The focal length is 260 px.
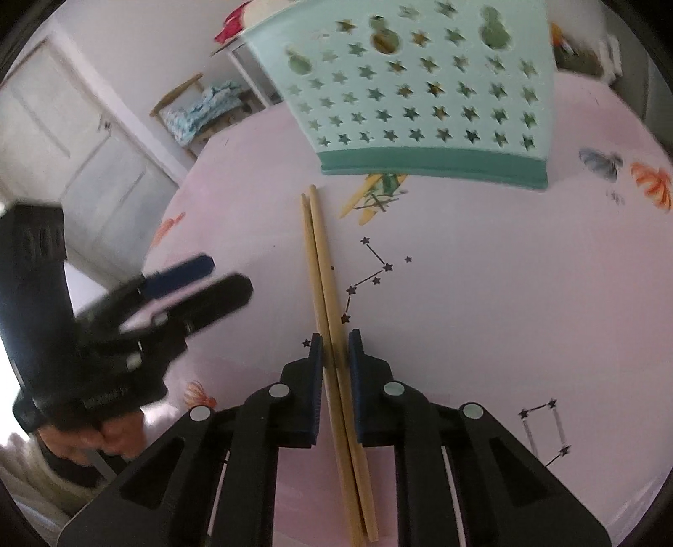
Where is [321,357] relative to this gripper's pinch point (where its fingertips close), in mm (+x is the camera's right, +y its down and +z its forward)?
(-6, -4, -26)

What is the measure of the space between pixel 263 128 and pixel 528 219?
380mm

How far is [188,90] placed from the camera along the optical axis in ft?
3.497

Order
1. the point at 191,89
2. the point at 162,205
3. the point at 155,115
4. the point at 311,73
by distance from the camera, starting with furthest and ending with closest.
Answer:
the point at 162,205 > the point at 191,89 > the point at 155,115 > the point at 311,73

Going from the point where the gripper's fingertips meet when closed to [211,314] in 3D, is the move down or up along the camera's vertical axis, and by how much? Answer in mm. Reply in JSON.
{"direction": "up", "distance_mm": 20}

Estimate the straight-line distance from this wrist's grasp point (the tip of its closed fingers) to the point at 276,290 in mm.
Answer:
61

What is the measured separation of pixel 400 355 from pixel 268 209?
6.62 inches

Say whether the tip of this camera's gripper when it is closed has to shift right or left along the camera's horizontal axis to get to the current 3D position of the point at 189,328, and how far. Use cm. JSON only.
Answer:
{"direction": "left", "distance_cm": 6.5}

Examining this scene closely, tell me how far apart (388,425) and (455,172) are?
6.25 inches

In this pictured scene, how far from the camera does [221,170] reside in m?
0.328

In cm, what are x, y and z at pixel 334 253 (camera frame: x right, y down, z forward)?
(0.1, -1.5, 16.4)

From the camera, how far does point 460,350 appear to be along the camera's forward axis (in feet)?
0.348

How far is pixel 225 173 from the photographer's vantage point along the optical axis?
0.314 metres

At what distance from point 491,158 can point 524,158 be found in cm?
2.3

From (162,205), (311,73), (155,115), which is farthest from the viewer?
(162,205)

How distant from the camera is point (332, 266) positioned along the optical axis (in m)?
0.160

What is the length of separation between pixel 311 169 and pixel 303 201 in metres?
0.048

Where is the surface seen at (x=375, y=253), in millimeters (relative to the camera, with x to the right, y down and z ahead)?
(25, -15, 152)

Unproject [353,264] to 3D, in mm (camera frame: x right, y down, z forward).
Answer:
(12, -8, 154)

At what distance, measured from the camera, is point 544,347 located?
0.087 metres

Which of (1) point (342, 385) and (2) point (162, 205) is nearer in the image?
(1) point (342, 385)

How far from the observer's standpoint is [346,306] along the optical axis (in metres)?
0.143

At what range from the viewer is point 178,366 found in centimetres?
17.1

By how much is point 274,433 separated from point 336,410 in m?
0.055

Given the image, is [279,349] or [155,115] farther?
[155,115]

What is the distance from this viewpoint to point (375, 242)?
0.510ft

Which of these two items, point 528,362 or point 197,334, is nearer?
point 528,362
